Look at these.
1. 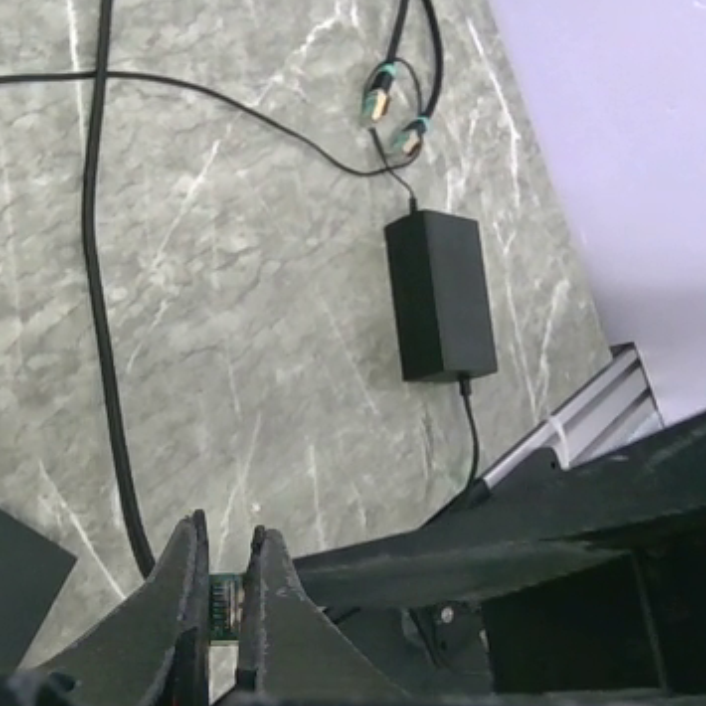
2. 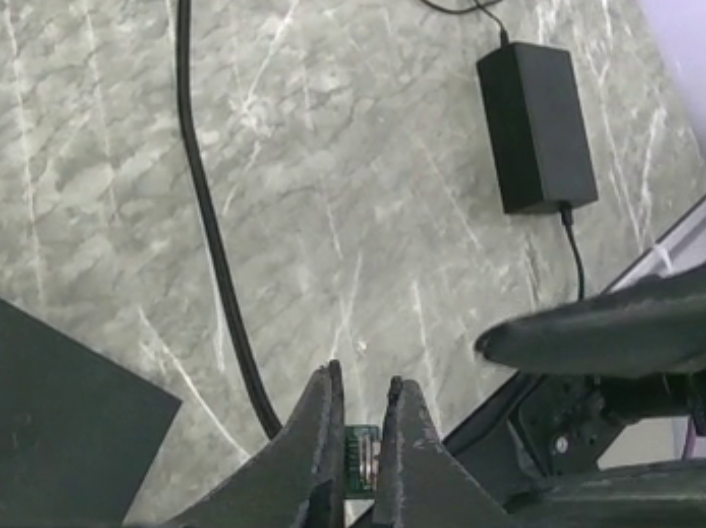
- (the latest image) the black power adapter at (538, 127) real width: 6.3 cm
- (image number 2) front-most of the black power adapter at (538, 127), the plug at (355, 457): the plug
